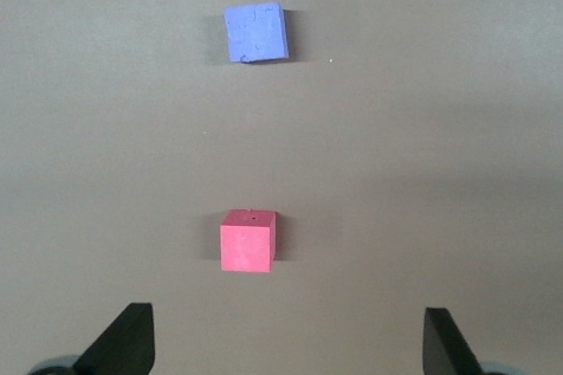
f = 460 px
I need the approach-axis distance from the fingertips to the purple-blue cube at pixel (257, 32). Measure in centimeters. It's 35.5 cm.
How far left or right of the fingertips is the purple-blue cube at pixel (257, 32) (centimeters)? About 5.7 cm left.
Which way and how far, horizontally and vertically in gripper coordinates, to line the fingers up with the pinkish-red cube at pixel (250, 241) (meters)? Move the gripper 0.073 m left and 0.070 m down.
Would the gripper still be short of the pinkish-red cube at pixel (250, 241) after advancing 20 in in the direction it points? no
